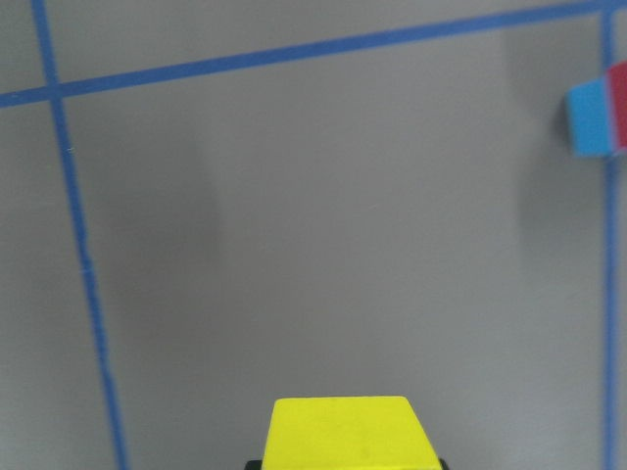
Prompt: Is it more than 20 centimeters from the camera to the spot at pixel (241,109)?
Options: No | Yes
Response: Yes

Prompt: What's the as-the-crow-flies distance from the spot at pixel (42,165) to the spot at pixel (225,118)?
Options: 14.7 centimeters | 7.2 centimeters | 10.3 centimeters
Response: 14.7 centimeters

Prompt: Is the camera more than 40 centimeters away from the spot at pixel (359,136)?
Options: No | Yes
Response: No

Prompt: Estimate how far from the lens the spot at pixel (581,248) is.
Options: 17.2 centimeters | 34.5 centimeters
Response: 34.5 centimeters

Prompt: Please compute the straight-line distance between the spot at pixel (241,109) and the spot at pixel (553,298).
Options: 67.8 centimeters | 43.4 centimeters | 17.8 centimeters | 27.8 centimeters
Response: 27.8 centimeters

Prompt: how far is the spot at pixel (581,248) from the spot at pixel (359,136) in real life
Options: 26.8 centimeters | 13.3 centimeters | 18.9 centimeters
Response: 18.9 centimeters

